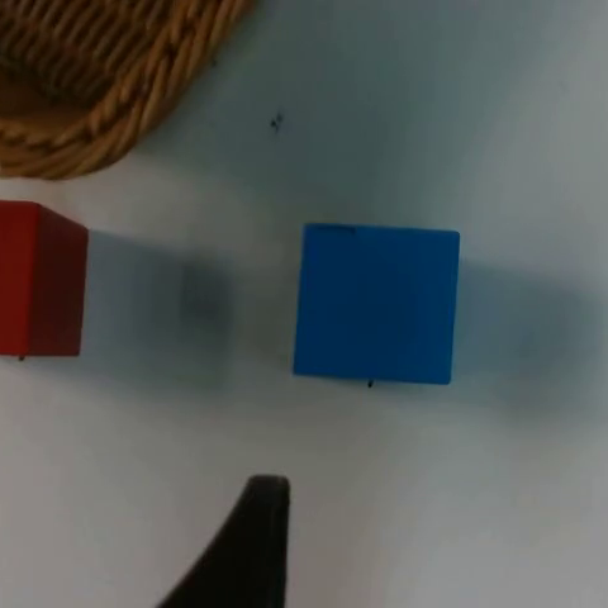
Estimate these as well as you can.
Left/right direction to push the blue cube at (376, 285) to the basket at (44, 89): left.
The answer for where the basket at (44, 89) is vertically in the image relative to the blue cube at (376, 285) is up.
